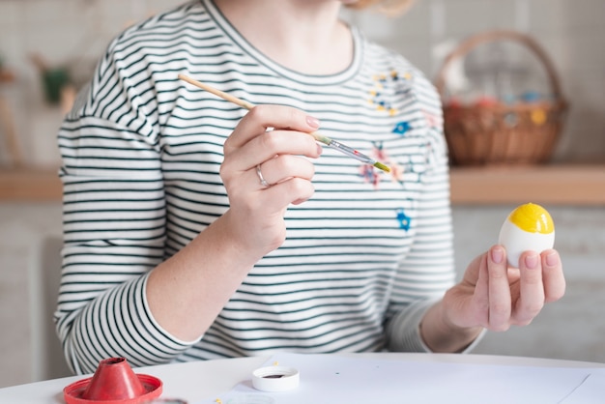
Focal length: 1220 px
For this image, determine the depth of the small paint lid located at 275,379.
37.4 in
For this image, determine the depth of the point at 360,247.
46.7 in
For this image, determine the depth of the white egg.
39.7 in
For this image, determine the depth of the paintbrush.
38.2 in
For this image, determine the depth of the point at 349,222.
46.1 in
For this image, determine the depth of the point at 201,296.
40.0 in
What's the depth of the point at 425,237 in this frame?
49.7 in
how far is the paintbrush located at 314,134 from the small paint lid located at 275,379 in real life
7.6 in
